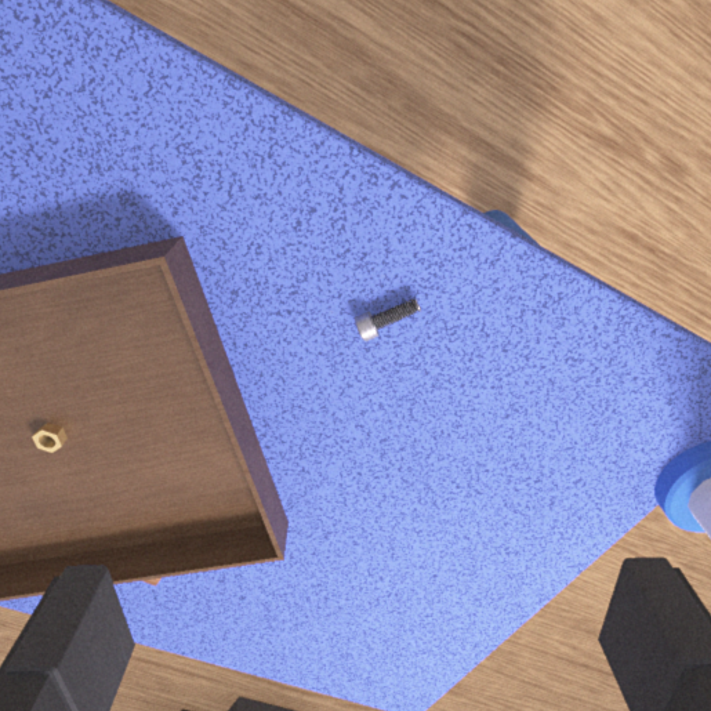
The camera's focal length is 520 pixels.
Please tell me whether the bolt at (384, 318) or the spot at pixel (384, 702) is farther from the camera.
The spot at pixel (384, 702)
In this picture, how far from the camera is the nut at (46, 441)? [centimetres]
40.6 cm
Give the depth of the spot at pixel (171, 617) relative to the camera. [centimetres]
53.1 cm
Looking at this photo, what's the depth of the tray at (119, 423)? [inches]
15.9 in
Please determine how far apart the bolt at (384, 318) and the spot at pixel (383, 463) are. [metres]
0.141 m
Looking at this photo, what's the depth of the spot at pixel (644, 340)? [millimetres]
382 mm
